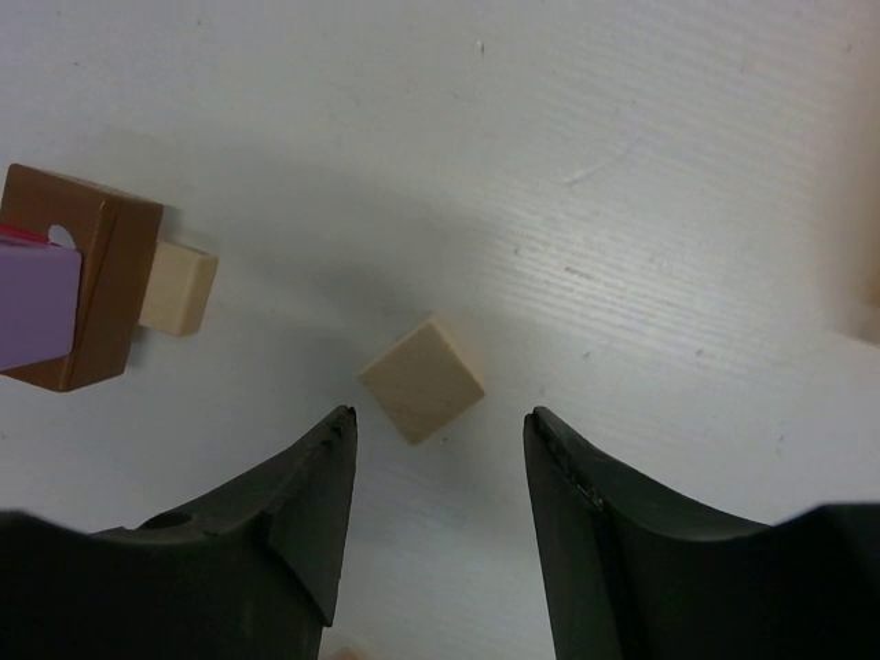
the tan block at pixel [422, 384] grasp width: 2.9 centimetres.
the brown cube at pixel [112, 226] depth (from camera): 15.4 centimetres.
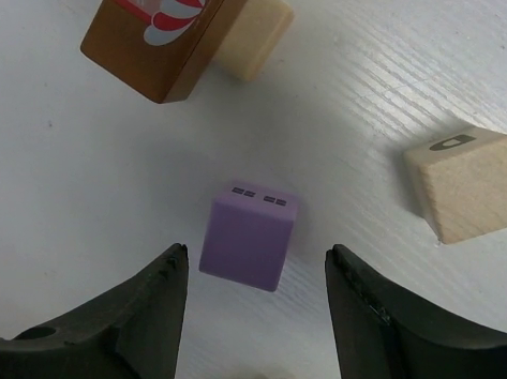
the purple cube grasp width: 2.9 centimetres.
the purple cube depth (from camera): 14.9 centimetres.
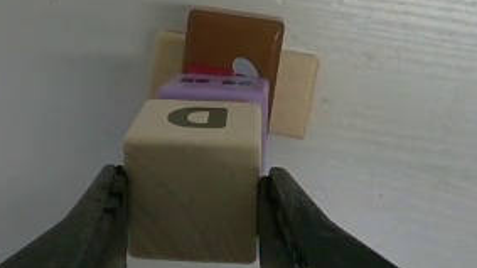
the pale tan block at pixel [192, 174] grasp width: 2.7 centimetres.
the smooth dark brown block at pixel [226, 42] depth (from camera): 20.4 centimetres.
